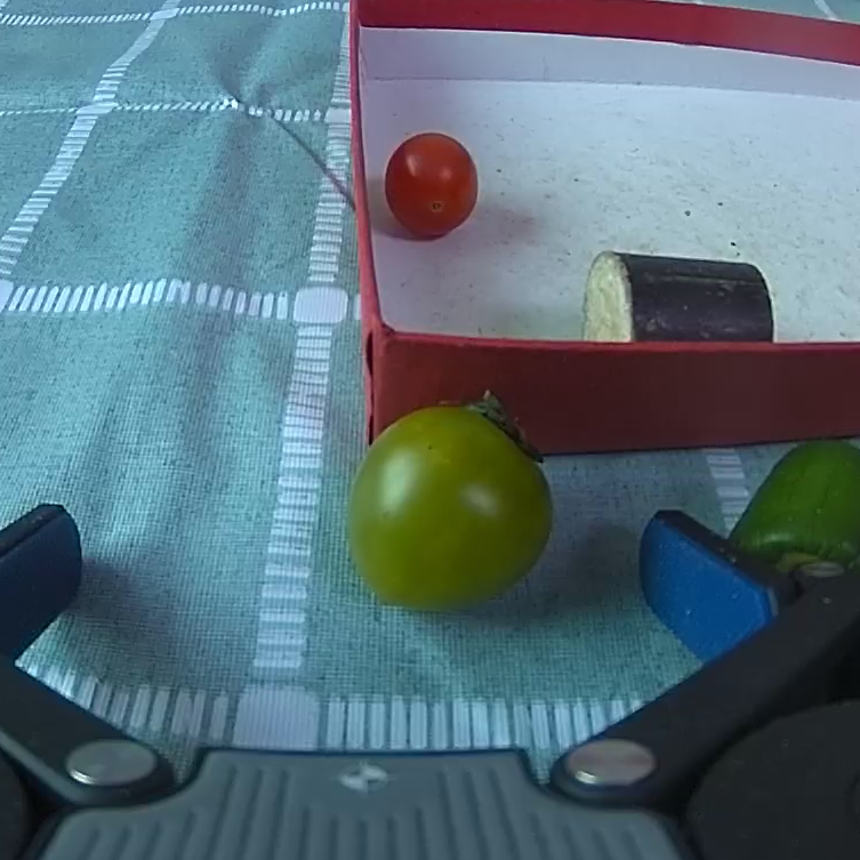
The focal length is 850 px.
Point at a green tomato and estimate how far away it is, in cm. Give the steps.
Location: (445, 498)
Edges: (348, 520), (548, 493)
Size in pixels = √((548 - 348)² + (520 - 493)²) = 202 px
Real size ≈ 3.3 cm
Depth = focal length · real size / size in pixels = 850 · 3.3 / 202 = 13.9 cm
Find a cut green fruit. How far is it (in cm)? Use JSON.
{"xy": [827, 504], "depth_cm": 12.5}
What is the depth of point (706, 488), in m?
0.165
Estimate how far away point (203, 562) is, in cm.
15.0
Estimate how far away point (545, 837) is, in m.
0.052
